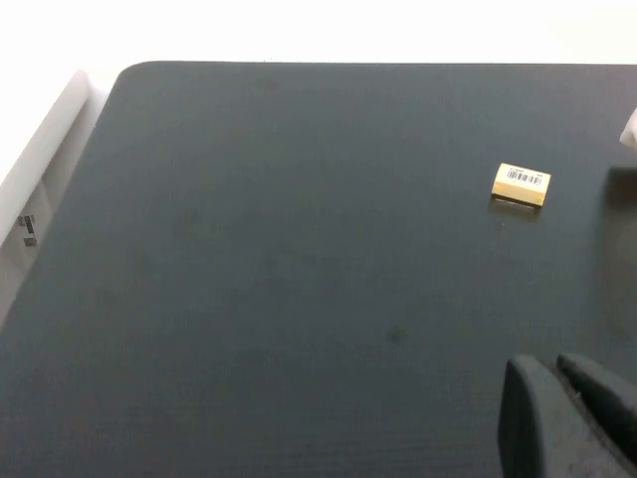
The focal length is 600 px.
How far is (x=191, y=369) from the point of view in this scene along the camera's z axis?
29.2 cm

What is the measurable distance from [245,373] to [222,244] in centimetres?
9.5

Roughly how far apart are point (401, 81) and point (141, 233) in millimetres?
270

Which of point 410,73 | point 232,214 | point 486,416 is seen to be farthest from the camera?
point 410,73

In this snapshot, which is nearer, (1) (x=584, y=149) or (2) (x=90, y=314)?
(2) (x=90, y=314)

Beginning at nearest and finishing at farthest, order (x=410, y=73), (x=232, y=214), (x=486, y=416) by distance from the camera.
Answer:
1. (x=486, y=416)
2. (x=232, y=214)
3. (x=410, y=73)

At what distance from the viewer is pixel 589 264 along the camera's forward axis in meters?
0.35

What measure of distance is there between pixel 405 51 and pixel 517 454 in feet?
1.63

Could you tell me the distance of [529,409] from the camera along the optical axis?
9.3 cm

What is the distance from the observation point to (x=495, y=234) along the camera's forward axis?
1.205ft

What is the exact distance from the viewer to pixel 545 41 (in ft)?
1.78

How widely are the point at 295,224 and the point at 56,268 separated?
140 millimetres

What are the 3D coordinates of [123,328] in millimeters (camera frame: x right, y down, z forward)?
(-98, 42, 311)

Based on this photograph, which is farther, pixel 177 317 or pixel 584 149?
pixel 584 149

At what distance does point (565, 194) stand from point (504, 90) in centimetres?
14.5

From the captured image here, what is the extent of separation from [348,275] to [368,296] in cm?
1.9

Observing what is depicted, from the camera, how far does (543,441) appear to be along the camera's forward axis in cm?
8.1

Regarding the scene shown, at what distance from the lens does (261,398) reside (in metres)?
0.28

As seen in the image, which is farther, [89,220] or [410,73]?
[410,73]

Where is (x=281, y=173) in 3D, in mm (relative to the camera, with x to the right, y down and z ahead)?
(-23, -51, 413)

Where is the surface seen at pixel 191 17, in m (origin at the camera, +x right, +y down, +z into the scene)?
(-0.108, -0.201, 0.530)

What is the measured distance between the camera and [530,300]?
0.33m

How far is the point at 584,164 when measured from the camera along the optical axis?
1.392ft
